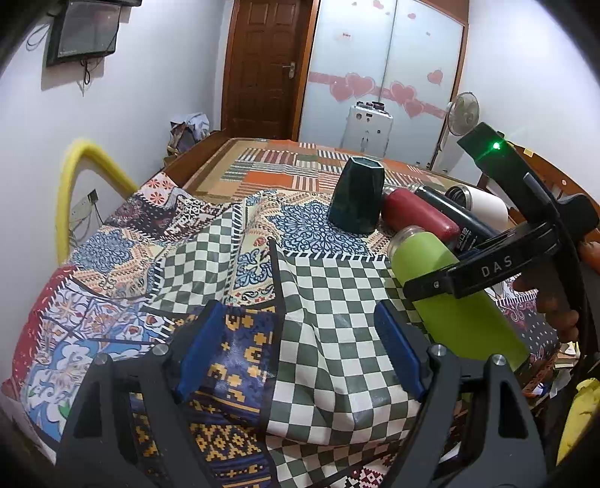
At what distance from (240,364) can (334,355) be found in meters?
0.070

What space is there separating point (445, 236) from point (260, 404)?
0.247 metres

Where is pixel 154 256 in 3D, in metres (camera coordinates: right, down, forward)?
(-0.230, 0.024, 0.311)

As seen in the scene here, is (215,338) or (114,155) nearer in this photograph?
(215,338)

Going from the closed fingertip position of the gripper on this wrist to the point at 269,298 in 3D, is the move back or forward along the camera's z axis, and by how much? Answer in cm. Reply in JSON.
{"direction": "forward", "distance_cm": 5.3}

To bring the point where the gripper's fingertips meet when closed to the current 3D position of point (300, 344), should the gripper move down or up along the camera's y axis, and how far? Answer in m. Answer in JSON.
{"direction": "down", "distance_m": 0.033}

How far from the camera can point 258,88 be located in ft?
7.245

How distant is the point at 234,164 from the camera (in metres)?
0.917

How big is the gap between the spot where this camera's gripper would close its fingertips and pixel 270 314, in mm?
40

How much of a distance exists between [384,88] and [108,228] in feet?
7.479

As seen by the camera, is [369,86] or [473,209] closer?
[473,209]

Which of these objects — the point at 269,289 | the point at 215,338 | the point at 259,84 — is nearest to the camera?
the point at 215,338

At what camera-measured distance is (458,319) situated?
14.1 cm

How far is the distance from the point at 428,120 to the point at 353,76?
2.911 ft

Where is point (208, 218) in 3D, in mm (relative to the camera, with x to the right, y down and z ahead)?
(-167, -41, 394)

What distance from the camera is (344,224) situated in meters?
0.297

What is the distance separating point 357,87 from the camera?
1.728 meters

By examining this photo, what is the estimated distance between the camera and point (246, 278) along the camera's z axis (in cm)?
20.8

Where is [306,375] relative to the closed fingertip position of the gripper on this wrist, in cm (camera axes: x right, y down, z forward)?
(0.4, 5.2, 0.1)

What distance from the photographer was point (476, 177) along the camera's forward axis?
1484mm

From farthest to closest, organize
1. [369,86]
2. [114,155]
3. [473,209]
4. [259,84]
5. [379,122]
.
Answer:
[259,84] → [369,86] → [379,122] → [114,155] → [473,209]

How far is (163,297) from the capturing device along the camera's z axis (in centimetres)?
20.5

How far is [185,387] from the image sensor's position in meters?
0.060

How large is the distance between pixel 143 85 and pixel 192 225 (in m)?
1.327

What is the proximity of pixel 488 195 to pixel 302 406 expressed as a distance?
17.07 inches

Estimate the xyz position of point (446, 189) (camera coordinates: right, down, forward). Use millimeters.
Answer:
(857, -306, 1132)

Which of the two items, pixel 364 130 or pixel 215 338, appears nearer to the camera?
pixel 215 338
